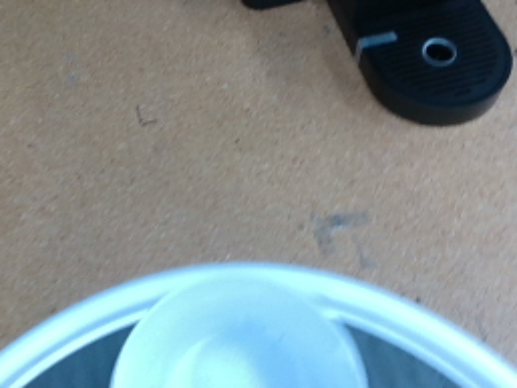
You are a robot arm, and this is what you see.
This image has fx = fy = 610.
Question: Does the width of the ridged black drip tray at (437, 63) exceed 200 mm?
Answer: No.

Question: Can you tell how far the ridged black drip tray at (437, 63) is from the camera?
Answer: 51.4 cm.

